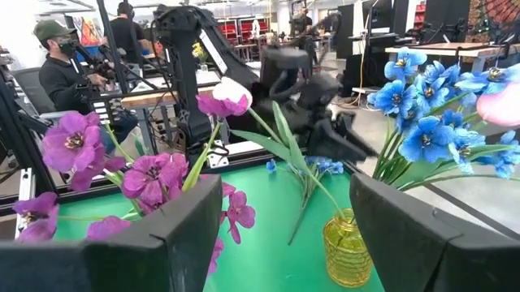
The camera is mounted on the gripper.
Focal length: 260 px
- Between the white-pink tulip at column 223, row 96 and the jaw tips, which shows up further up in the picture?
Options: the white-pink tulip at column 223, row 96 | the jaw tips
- the white-pink tulip at column 223, row 96
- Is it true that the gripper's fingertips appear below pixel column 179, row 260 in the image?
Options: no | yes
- no
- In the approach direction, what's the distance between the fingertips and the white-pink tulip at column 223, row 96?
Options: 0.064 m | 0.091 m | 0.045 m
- 0.064 m
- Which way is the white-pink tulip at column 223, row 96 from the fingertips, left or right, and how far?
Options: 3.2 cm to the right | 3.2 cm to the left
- 3.2 cm to the left
